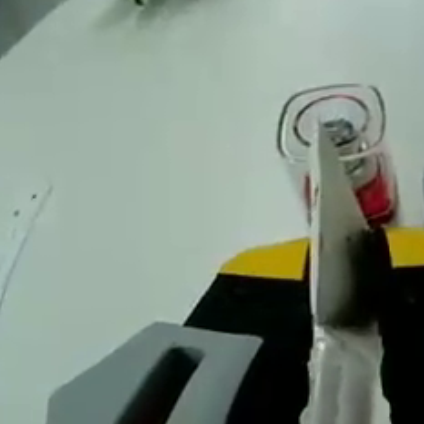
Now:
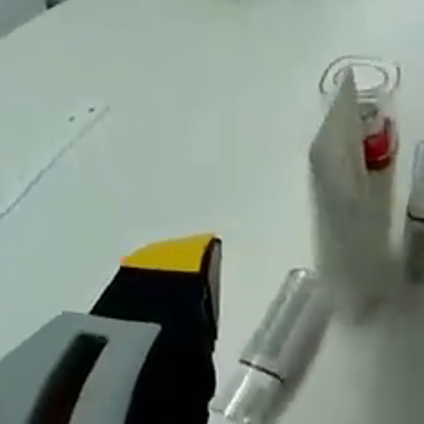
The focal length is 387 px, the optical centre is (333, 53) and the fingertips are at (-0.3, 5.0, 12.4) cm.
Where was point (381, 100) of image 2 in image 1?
[369, 143]
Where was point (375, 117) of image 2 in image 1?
[364, 165]
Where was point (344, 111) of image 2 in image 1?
[332, 176]
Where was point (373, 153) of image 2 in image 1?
[374, 209]
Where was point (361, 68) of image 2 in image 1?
[330, 104]
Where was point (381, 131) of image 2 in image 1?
[375, 177]
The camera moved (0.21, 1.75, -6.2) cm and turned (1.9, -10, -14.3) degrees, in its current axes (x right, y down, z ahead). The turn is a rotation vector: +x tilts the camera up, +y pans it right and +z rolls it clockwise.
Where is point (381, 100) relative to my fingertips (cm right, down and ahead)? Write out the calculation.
Match in image 1: (369, 143)
Lens distortion: small
With the camera's turn undone = (369, 143) rotated by (-1.9, 10, 14.3) degrees = (413, 174)
Shift in y = 174 - 100 = 74 px
Pixels from centre = 174 - 53 = 121 px
Depth = (focal length * move down - pixels from centre * move ahead) / shift = (387 * 1.75 - 121 * (-6.2)) / 74 = (677.25 - (-750.2)) / 74 = 1427.45 / 74 = 19.3 cm
Right of the camera = (x - centre x) * depth / focal length = (381 - 333) * 19.3 / 387 = 2.4 cm
Down from the camera = (y - centre y) * depth / focal length = (100 - 53) * 19.3 / 387 = 2.3 cm
Offset = (right, down, depth) - fingertips = (2.4, 2.3, 19.3) - (-0.3, 5.0, 12.4) = (2.7, -2.7, 6.9) cm
Between the fingers? no
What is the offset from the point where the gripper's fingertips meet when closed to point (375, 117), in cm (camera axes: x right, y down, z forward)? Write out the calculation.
Match in image 1: (364, 165)
Lens distortion: small
With the camera's turn undone = (364, 165) rotated by (-1.9, 10, 14.3) degrees = (402, 195)
Shift in y = 195 - 117 = 78 px
Pixels from centre = 195 - 53 = 142 px
Depth = (focal length * move down - pixels from centre * move ahead) / shift = (387 * 1.75 - 142 * (-6.2)) / 78 = (677.25 - (-880.4)) / 78 = 1557.65 / 78 = 20.0 cm
Right of the camera = (x - centre x) * depth / focal length = (375 - 333) * 20.0 / 387 = 2.2 cm
Down from the camera = (y - centre y) * depth / focal length = (117 - 53) * 20.0 / 387 = 3.3 cm
Offset = (right, down, depth) - fingertips = (2.2, 3.3, 20.0) - (-0.3, 5.0, 12.4) = (2.5, -1.7, 7.6) cm
Between the fingers? no
